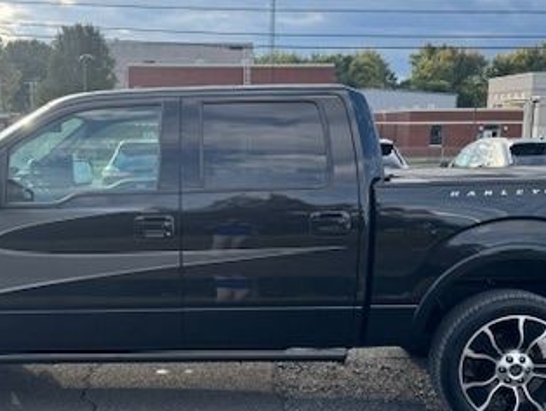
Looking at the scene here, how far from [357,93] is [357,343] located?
1.47 m

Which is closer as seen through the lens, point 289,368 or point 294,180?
point 294,180

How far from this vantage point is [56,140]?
15.2ft

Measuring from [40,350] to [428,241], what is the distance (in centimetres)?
231

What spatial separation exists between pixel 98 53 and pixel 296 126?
228ft

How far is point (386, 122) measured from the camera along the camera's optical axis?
6589cm

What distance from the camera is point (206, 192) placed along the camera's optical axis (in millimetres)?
4575

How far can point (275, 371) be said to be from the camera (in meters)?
5.82

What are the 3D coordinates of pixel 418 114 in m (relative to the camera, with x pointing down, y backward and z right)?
(-6.94, -64.58, 11.09)

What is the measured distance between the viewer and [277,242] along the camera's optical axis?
4590 millimetres

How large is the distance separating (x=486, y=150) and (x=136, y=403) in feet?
31.9

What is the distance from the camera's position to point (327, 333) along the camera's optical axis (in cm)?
474

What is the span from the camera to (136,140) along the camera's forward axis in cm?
469

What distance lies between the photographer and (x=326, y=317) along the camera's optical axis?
4696 mm

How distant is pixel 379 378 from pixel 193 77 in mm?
52025

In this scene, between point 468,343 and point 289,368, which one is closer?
point 468,343

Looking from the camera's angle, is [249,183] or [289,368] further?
[289,368]

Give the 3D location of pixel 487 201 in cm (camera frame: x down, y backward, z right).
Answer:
(-2, -464, 119)

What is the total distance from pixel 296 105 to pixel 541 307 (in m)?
1.78

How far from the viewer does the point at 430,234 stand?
462 centimetres

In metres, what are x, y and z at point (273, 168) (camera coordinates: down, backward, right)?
(-0.21, -4.66, 0.00)
